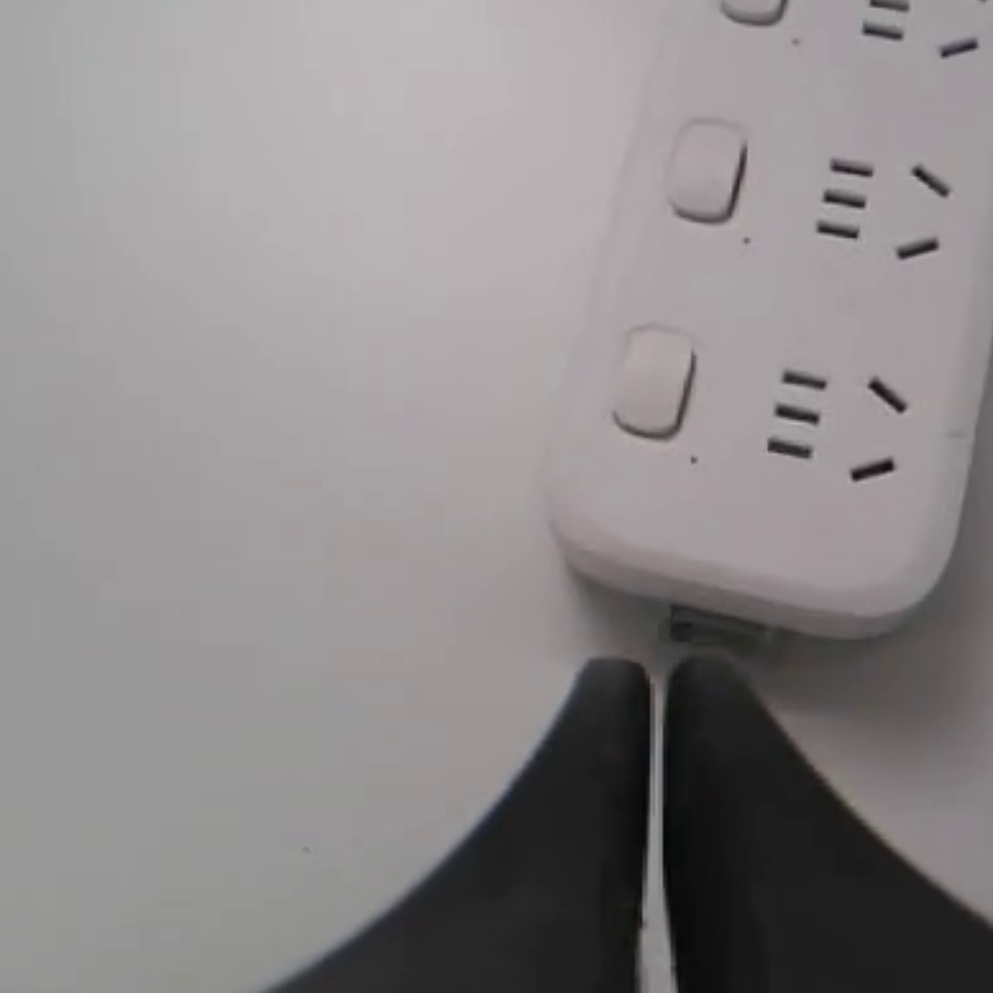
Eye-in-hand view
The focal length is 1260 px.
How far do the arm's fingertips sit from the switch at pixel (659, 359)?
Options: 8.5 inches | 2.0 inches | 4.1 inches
4.1 inches
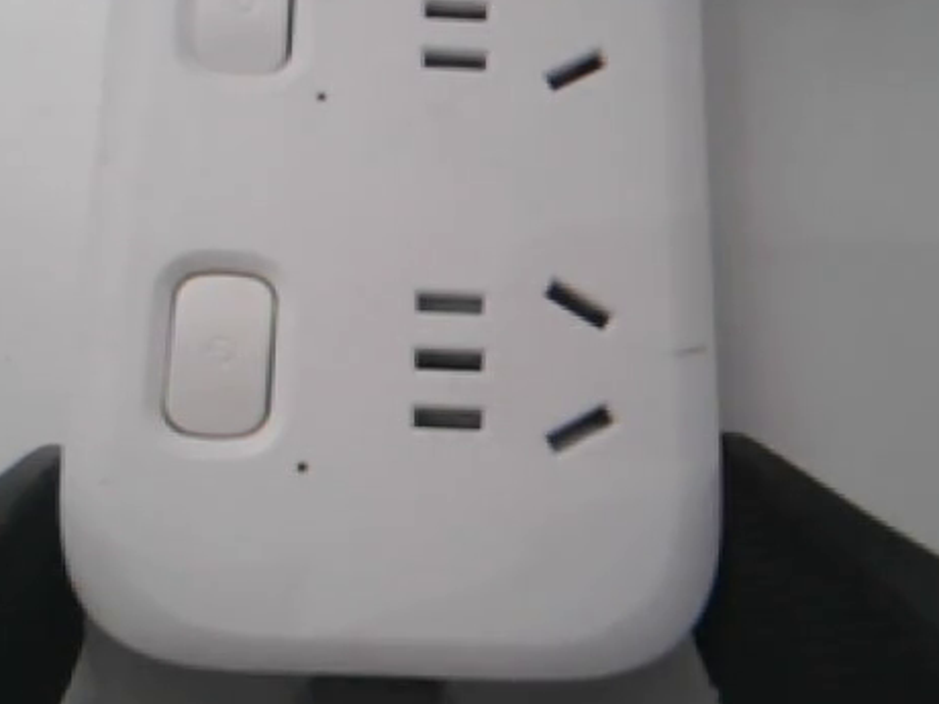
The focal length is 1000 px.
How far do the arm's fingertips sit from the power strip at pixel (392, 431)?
1.0 inches.
